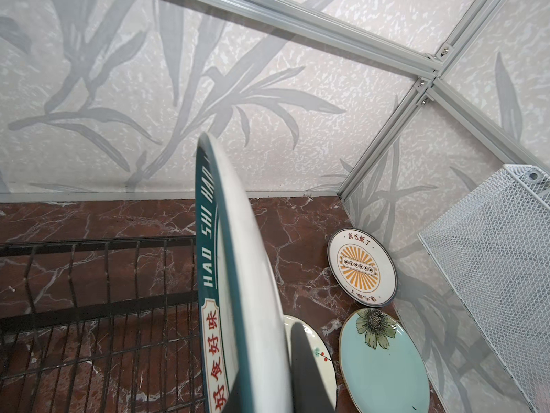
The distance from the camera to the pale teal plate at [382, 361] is 47.2 cm.
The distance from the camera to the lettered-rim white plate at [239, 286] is 6.2 cm.
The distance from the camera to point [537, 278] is 36.6 cm.
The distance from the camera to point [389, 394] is 44.0 cm.
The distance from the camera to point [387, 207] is 64.2 cm.
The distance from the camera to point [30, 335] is 34.3 cm.
